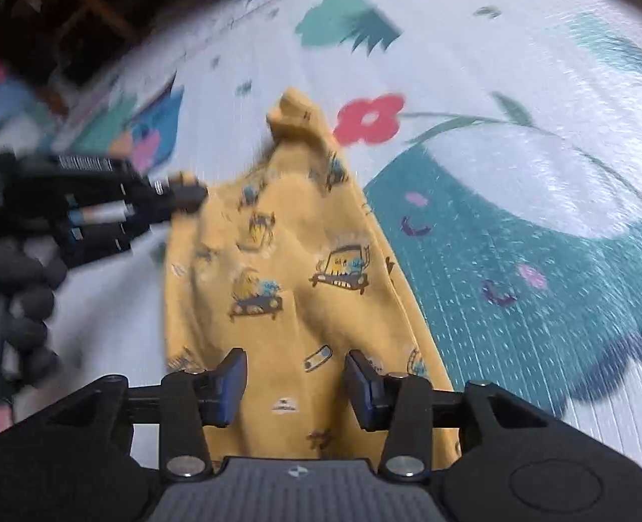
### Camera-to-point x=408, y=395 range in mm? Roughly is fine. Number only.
86

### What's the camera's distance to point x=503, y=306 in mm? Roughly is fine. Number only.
156

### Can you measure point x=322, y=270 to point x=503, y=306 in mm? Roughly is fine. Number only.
96

